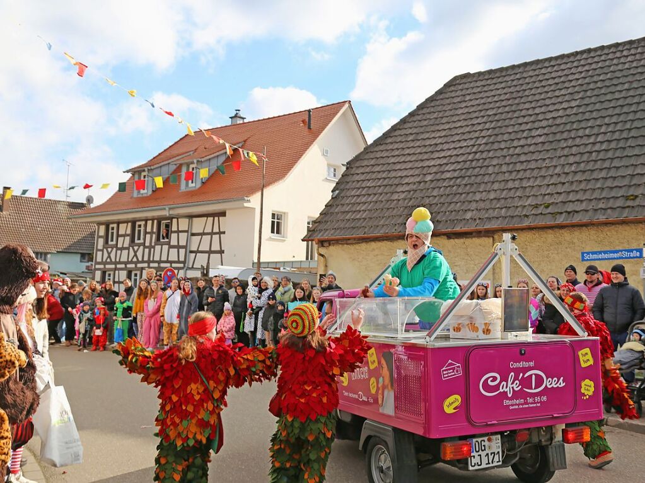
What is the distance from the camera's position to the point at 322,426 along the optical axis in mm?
4547

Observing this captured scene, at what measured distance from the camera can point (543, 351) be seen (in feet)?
15.6

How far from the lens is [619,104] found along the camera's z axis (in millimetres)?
15148

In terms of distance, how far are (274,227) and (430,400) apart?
965 inches

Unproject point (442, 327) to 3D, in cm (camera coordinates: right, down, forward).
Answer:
(86, 62, 447)

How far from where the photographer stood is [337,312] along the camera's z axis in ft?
20.0

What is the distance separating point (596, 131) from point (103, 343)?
14494 mm

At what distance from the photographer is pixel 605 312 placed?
905 centimetres

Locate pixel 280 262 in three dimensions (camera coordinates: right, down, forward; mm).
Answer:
(-1807, 917, 26656)

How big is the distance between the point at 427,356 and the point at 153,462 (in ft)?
10.7

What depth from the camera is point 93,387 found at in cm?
1070

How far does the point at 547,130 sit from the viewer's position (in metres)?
16.0

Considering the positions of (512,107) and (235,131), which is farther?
(235,131)

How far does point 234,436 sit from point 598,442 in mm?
3782

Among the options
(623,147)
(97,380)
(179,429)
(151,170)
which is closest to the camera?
(179,429)

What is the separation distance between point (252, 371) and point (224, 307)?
37.3ft

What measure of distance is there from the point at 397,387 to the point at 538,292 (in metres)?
6.83

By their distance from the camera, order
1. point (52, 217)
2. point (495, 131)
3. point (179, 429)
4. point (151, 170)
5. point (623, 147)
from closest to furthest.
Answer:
point (179, 429) < point (623, 147) < point (495, 131) < point (151, 170) < point (52, 217)

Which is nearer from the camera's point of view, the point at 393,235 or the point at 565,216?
the point at 565,216

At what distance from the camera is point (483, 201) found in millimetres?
15180

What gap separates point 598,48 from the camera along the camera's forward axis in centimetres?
1753

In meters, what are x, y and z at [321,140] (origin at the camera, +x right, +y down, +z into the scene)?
(-0.06, -5.00, 30.69)
